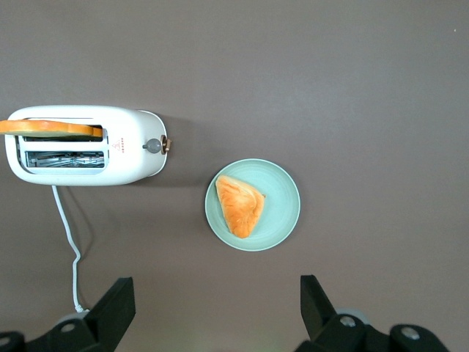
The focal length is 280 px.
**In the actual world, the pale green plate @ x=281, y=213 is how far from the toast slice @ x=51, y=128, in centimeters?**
44.2 centimeters.

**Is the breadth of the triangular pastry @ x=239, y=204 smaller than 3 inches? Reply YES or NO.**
NO.

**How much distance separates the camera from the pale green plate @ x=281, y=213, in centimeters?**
61.2 centimeters.

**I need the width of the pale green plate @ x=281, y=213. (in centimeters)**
20.3 centimeters.

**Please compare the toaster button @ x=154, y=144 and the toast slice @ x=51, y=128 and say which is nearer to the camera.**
The toast slice.

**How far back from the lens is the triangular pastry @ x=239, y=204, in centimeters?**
56.8 centimeters.

